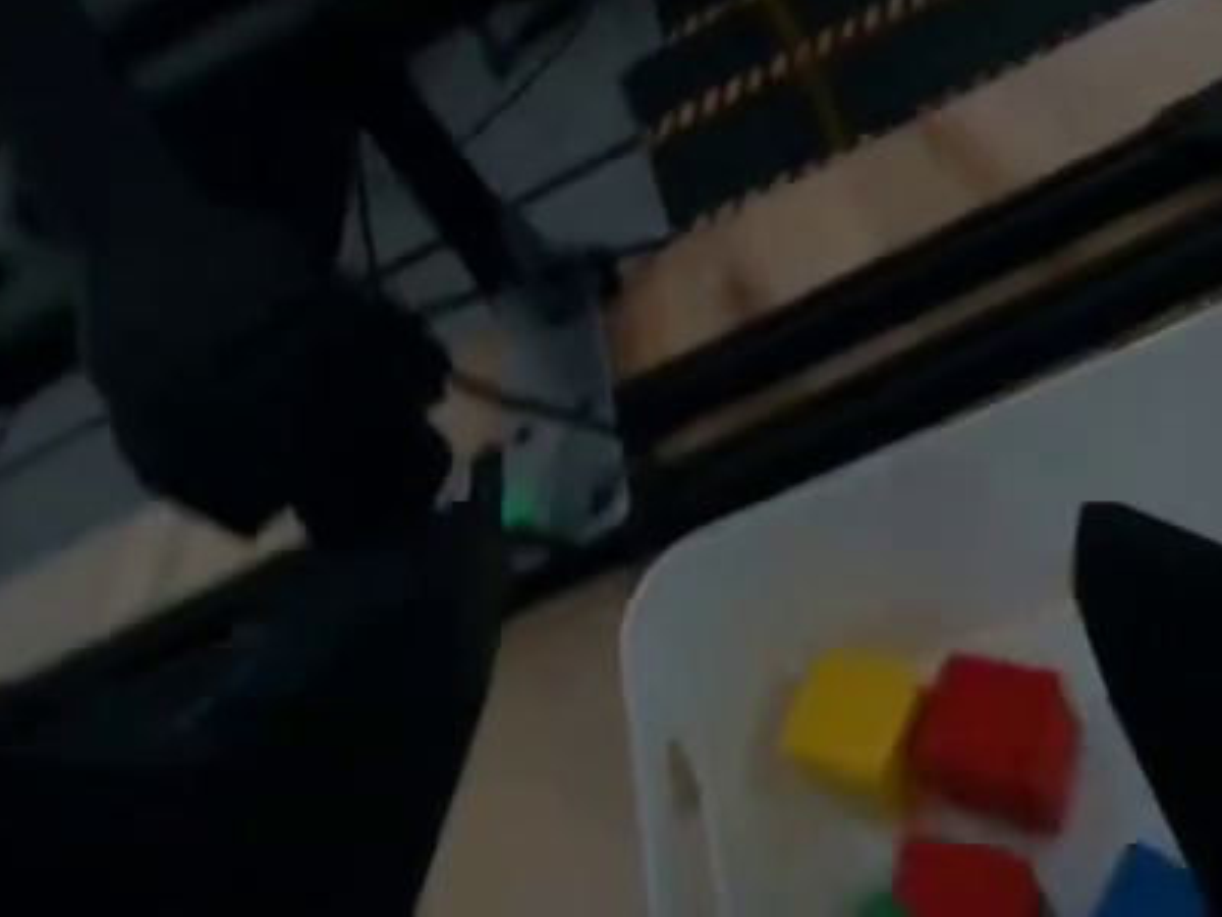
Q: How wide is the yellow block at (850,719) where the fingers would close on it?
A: 3.1 centimeters.
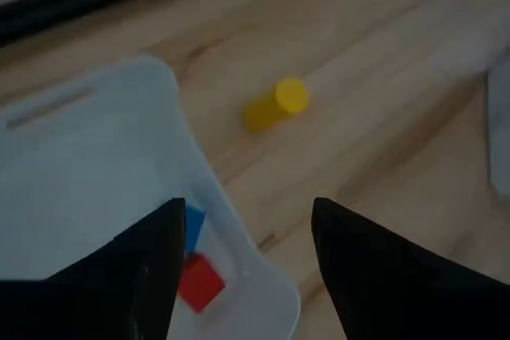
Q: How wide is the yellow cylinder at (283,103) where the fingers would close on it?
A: 2.4 centimeters.
